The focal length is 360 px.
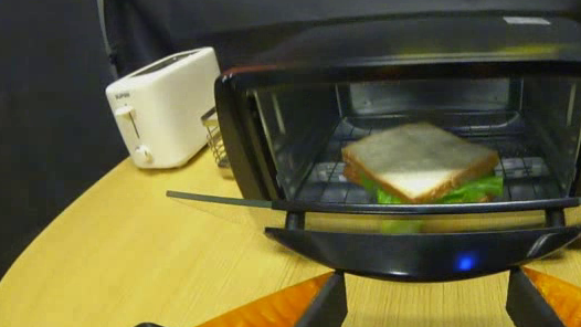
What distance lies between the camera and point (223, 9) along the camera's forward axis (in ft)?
2.163

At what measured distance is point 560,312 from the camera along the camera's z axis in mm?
83

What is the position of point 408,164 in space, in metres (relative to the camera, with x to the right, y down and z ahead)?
(0.097, 0.001, 0.281)

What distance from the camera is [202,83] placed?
0.611m

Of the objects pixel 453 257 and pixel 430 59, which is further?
pixel 430 59

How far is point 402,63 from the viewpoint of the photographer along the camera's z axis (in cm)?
19.5

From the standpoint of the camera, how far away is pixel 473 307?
0.228 m

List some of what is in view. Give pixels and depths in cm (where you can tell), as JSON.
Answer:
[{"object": "white toaster", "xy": [162, 105], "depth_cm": 51.5}, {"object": "black electric oven", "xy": [446, 85]}]

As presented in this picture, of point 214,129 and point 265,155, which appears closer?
point 265,155

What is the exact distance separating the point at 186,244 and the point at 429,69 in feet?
1.096

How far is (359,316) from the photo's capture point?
0.258 m

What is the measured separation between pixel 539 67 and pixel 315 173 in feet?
0.795

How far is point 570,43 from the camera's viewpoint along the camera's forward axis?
18.7cm

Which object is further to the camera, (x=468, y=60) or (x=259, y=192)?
(x=259, y=192)

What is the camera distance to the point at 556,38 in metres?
0.208

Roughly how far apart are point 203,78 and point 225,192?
0.264 m

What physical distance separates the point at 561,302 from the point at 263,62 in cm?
24.7

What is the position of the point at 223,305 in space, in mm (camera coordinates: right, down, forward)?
(-74, 145, 302)
